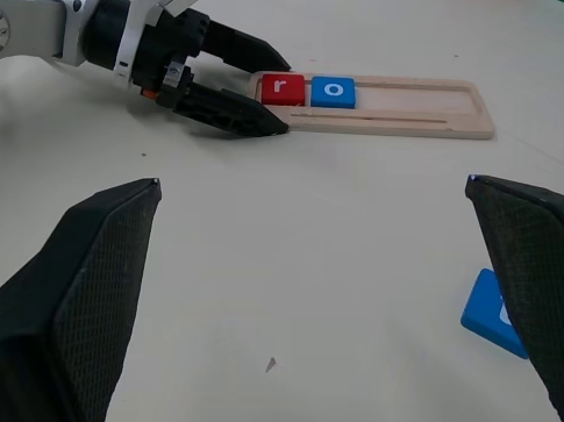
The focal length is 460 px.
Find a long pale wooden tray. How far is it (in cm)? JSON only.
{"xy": [415, 106], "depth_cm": 33.6}
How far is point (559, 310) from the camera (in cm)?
7.2
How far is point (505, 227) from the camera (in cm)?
8.9
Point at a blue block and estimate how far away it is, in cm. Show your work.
Position in the image: (329, 91)
Endpoints: (312, 91), (355, 93)
Apparent size = sqrt((355 - 312)^2 + (93 - 91)^2) = 43 px
Physical size ≈ 3.1 cm
Depth = focal length * physical size / apparent size = 460 * 3.1 / 43 = 33.2 cm
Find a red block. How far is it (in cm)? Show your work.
Position in the image: (280, 88)
Endpoints: (262, 90), (305, 90)
Apparent size = 305 - 262 = 43 px
Physical size ≈ 3.1 cm
Depth = focal length * physical size / apparent size = 460 * 3.1 / 43 = 33.2 cm
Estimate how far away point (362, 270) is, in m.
0.232
